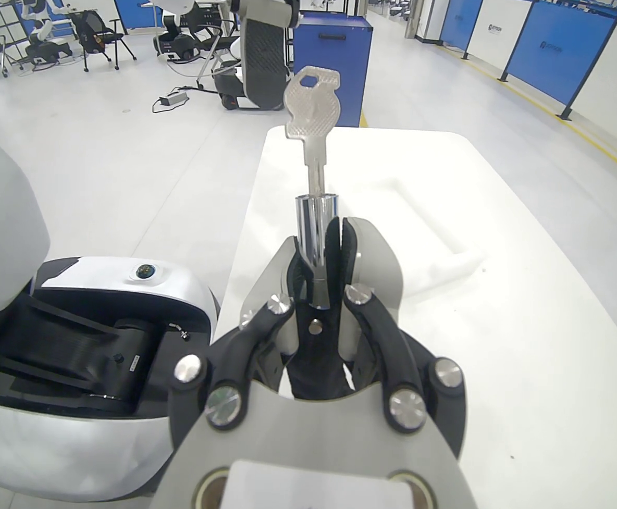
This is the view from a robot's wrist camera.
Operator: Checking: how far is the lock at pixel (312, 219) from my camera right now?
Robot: 10.6 cm
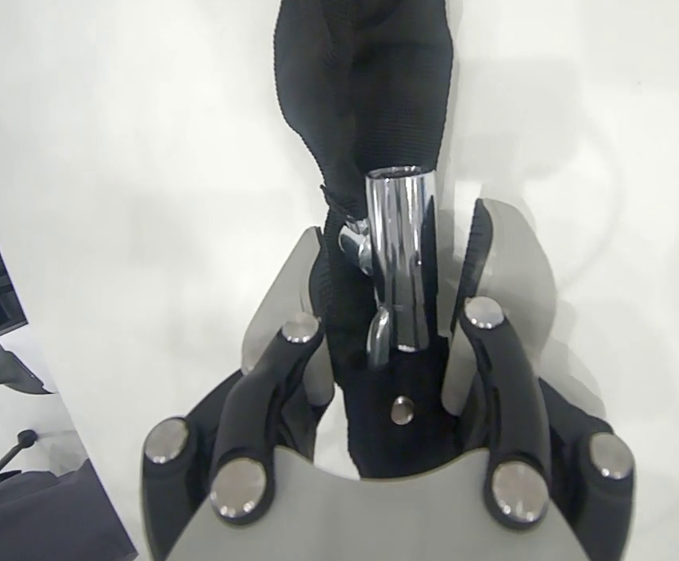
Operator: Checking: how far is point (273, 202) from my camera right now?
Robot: 15.1 cm
